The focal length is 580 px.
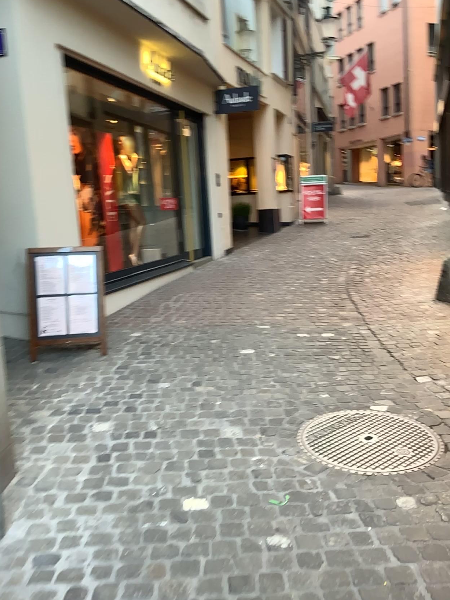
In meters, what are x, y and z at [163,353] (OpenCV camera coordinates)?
(-0.47, 0.41, 4.47)

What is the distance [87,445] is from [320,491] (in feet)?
4.00

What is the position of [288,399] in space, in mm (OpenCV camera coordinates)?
(385, 602, 3543)

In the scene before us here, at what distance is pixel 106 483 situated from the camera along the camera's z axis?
8.68 feet

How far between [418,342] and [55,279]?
284 cm

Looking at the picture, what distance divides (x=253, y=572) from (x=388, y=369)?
2.27m

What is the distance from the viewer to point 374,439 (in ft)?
9.78

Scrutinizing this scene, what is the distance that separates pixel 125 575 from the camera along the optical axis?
2.05 meters

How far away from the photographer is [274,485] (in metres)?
2.59

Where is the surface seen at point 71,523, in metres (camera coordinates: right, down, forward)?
(-0.61, 0.89, 2.36)

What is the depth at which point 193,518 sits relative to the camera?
2366 mm

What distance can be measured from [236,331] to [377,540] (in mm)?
2886

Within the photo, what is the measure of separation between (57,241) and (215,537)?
11.1 feet

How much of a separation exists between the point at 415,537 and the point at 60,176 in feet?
13.0

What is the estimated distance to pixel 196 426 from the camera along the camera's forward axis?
10.5 feet

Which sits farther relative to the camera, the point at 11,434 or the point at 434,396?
the point at 434,396

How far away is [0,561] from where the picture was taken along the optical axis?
85.6 inches

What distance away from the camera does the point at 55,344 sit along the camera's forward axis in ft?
14.8

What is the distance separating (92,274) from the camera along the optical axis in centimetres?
452
